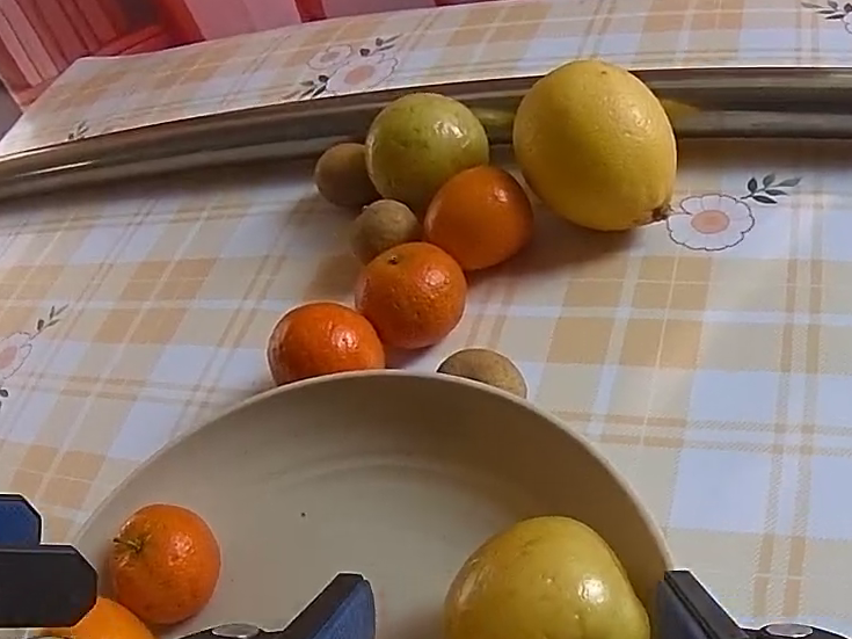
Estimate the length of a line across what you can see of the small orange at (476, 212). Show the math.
Physical span ≈ 3.6 cm
Edge pixels: (442, 185), (522, 248)
Span in pixels = √((522 − 442)² + (248 − 185)²) = 102 px
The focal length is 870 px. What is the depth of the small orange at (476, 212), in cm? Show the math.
Depth = focal length × physical span ÷ span in pixels = 870 × 3.6 ÷ 102 = 30.7 cm
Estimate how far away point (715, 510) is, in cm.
23.2
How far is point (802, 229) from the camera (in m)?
0.288
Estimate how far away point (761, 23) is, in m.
0.378
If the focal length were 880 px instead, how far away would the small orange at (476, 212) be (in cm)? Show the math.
Depth = focal length × physical span ÷ span in pixels = 880 × 3.6 ÷ 102 = 31.1 cm
